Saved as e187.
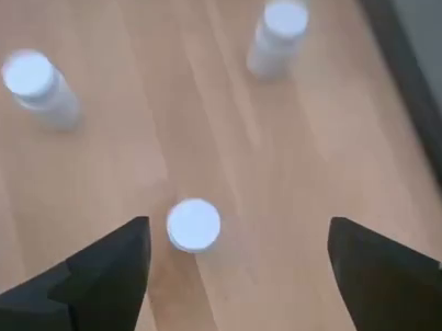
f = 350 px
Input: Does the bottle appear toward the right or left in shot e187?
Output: Left.
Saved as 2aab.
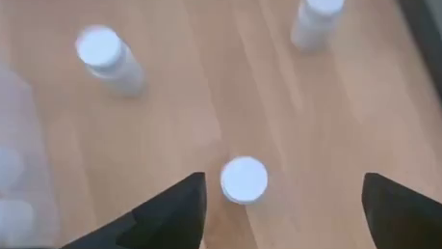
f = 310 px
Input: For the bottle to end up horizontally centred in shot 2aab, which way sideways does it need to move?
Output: Right.
